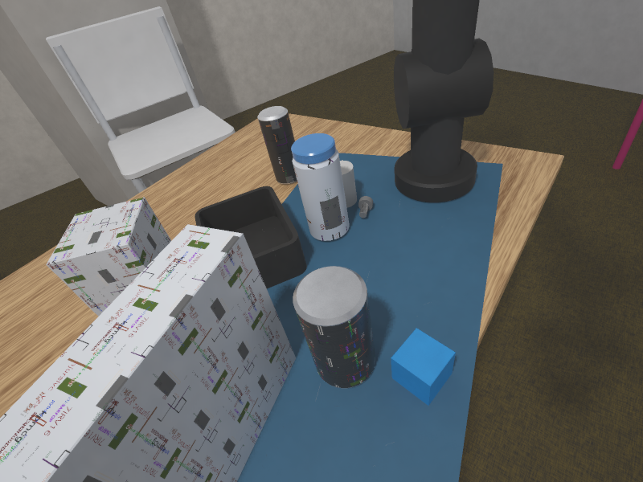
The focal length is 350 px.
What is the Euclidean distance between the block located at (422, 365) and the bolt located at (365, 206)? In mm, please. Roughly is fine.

290 mm.

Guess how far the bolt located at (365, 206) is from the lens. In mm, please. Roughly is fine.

558 mm.

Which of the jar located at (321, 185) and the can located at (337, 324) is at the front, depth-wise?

The can.

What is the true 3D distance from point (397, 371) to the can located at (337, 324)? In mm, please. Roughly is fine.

104 mm.

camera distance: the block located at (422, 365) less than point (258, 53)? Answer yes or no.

Yes.

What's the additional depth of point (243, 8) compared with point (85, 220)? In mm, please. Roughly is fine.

2079 mm.

